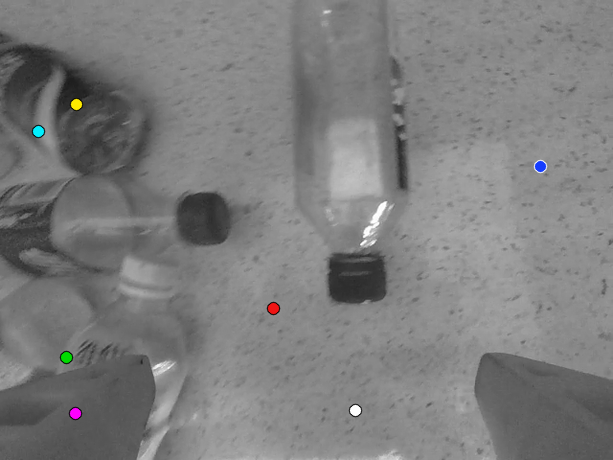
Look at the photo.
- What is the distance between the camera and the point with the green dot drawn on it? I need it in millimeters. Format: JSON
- {"estimate_mm": 191}
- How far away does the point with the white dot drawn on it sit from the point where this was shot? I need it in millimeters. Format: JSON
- {"estimate_mm": 219}
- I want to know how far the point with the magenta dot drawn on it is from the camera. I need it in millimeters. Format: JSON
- {"estimate_mm": 64}
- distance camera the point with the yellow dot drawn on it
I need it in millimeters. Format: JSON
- {"estimate_mm": 200}
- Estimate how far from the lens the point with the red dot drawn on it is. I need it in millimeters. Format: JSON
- {"estimate_mm": 233}
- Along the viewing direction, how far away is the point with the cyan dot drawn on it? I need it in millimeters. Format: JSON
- {"estimate_mm": 205}
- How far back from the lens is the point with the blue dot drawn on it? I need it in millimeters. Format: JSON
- {"estimate_mm": 201}
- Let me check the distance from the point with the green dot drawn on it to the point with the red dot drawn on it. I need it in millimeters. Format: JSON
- {"estimate_mm": 113}
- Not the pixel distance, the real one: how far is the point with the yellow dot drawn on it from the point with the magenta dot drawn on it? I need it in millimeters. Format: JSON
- {"estimate_mm": 189}
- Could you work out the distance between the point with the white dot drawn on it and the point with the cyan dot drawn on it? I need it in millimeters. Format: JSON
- {"estimate_mm": 238}
